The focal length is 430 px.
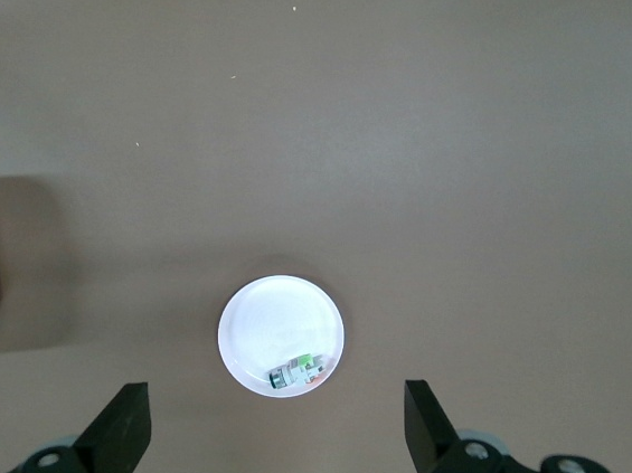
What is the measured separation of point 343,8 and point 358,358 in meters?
0.510

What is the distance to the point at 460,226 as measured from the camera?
25.36 inches

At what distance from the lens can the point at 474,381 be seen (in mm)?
670

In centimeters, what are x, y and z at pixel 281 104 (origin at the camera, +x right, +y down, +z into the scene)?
(-5.0, -18.8, 61.5)

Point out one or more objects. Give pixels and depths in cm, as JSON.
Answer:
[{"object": "pink plate", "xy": [280, 338], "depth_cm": 64.7}]

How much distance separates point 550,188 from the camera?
64.4 cm

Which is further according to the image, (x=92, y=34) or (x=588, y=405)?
(x=588, y=405)

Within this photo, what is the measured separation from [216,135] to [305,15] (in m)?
0.212

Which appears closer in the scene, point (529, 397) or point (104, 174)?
point (104, 174)

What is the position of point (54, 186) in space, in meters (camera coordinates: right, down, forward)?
(-0.379, -0.073, 0.612)

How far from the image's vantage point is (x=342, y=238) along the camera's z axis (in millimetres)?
639

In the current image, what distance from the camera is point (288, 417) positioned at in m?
0.663

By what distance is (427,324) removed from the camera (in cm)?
65.8

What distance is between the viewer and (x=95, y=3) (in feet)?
1.933

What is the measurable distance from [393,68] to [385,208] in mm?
200

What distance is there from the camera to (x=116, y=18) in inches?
23.32

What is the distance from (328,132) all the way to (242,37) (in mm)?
180
